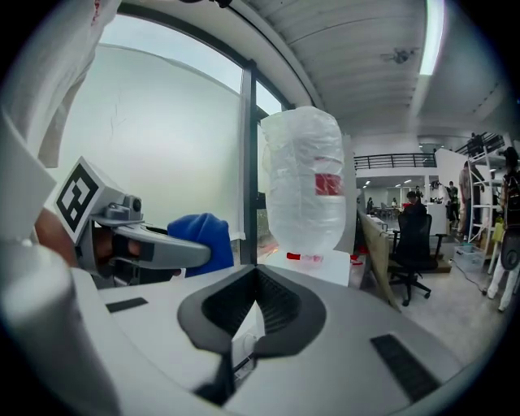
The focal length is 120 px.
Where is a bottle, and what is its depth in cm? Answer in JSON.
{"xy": [305, 179], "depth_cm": 28.7}
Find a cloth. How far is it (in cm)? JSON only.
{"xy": [200, 238], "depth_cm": 13.1}
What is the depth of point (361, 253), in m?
1.119
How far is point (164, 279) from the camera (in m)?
0.111
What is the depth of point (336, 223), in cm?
29.1
